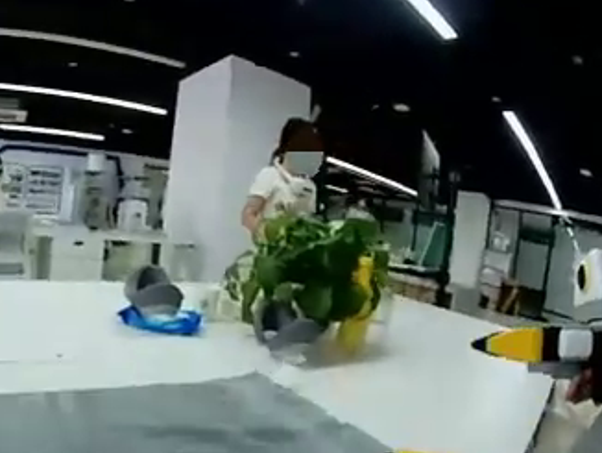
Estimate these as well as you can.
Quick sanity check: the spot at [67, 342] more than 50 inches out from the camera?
no
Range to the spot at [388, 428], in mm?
about 499 millimeters
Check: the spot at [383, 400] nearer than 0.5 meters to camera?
no
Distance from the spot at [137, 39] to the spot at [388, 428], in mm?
about 4063 millimeters
